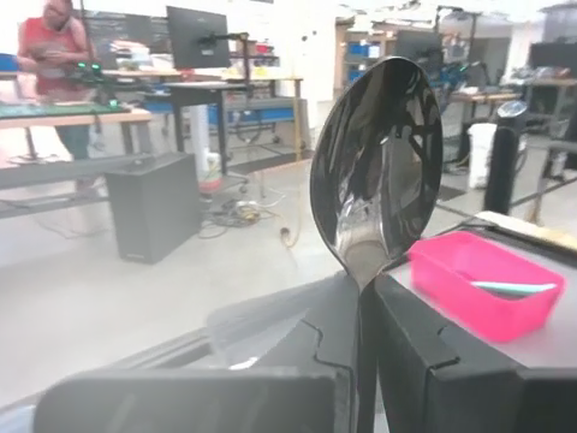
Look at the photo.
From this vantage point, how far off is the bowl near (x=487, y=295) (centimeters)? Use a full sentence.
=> The distance from the camera to the bowl near (x=487, y=295) is 45 centimetres.
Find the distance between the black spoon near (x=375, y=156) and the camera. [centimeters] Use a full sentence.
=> The image puts the black spoon near (x=375, y=156) at a depth of 10 centimetres.
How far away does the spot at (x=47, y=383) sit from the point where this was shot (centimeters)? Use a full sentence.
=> The camera sees the spot at (x=47, y=383) at a depth of 161 centimetres.
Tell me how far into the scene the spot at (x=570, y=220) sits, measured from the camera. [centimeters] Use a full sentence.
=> Looking through the camera, the spot at (x=570, y=220) is about 296 centimetres away.
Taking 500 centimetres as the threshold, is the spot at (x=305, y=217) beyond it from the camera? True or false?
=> false
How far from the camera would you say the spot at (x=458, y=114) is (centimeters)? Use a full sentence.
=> The camera is separated from the spot at (x=458, y=114) by 482 centimetres.
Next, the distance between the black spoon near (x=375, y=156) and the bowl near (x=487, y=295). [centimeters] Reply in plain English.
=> Straight-line distance, the black spoon near (x=375, y=156) to the bowl near (x=487, y=295): 43 centimetres.
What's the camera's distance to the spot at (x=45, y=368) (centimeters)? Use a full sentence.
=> Seen from the camera, the spot at (x=45, y=368) lies at a depth of 168 centimetres.
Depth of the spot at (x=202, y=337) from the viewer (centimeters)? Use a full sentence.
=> The spot at (x=202, y=337) has a depth from the camera of 46 centimetres.
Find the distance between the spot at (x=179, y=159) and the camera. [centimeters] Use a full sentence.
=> The camera is separated from the spot at (x=179, y=159) by 261 centimetres.
